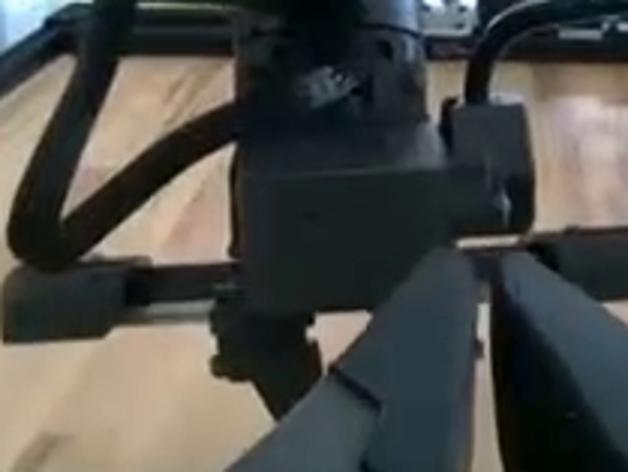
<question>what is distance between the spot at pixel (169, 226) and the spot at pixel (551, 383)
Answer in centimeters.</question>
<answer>47.5 centimeters</answer>
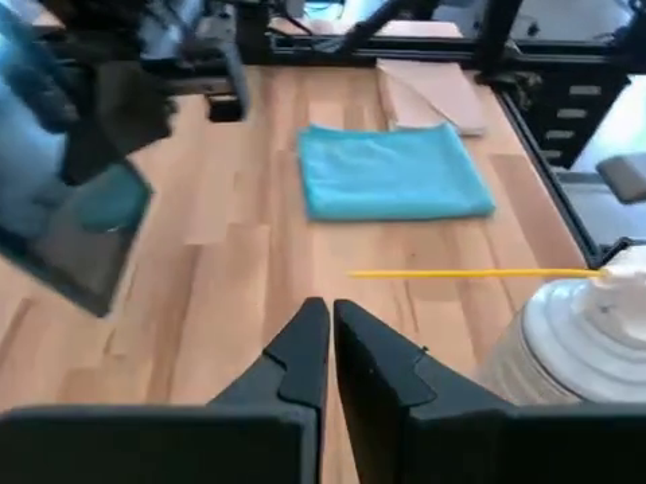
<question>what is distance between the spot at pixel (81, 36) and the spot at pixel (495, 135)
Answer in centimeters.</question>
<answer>54.0 centimeters</answer>
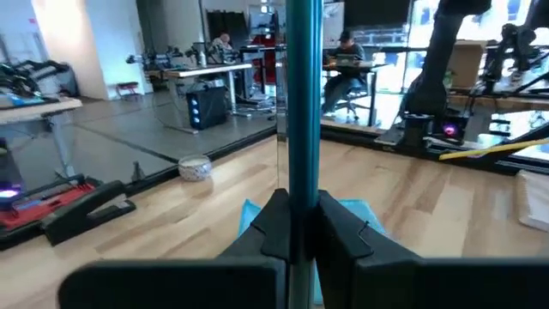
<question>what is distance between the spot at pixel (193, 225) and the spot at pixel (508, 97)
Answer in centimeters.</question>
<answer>226.2 centimeters</answer>
